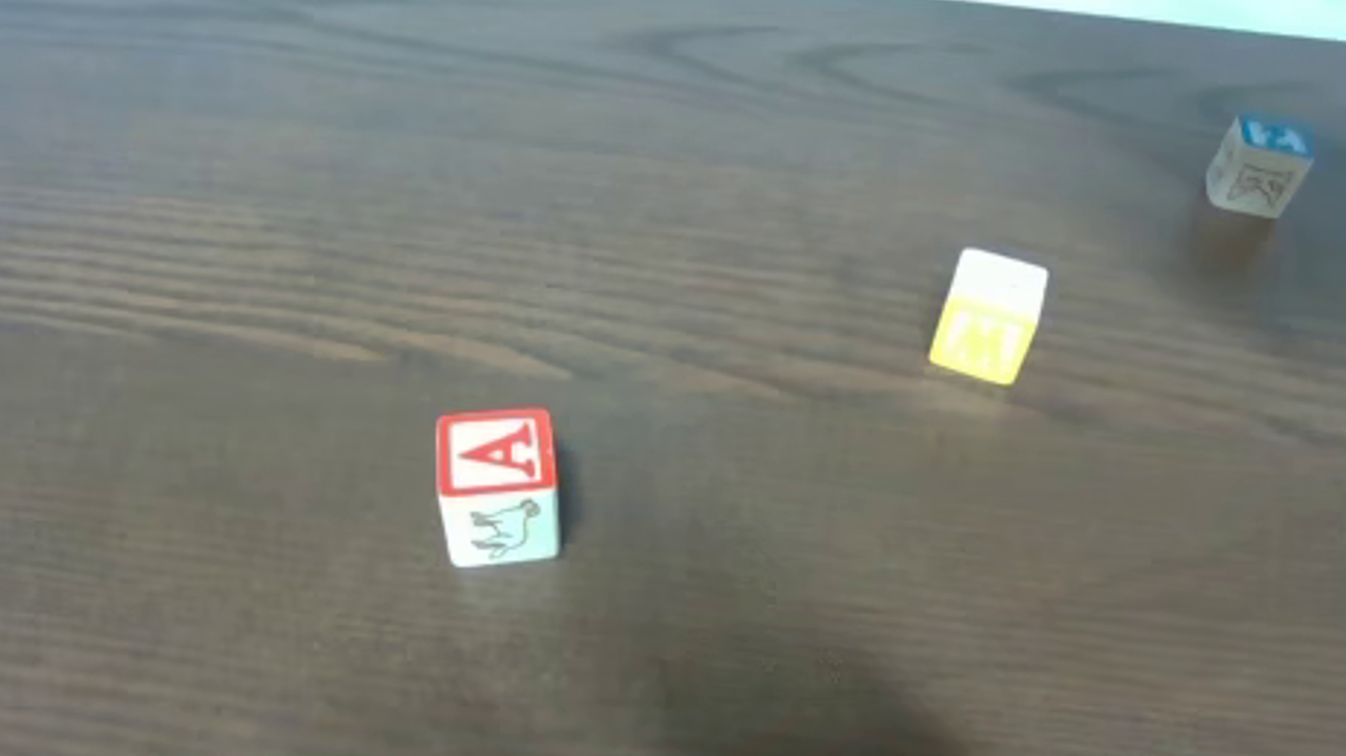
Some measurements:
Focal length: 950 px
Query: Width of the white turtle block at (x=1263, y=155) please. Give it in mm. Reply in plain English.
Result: 36mm, roughly.
